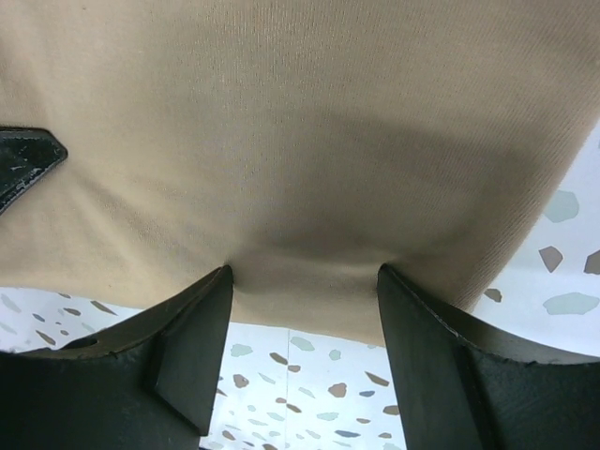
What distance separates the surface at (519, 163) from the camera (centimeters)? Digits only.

9.9

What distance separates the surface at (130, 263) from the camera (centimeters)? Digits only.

16.4

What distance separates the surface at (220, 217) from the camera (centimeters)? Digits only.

13.9

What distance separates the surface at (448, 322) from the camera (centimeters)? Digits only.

8.8

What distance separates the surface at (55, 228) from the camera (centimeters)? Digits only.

15.6

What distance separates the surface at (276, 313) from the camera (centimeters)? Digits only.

16.9

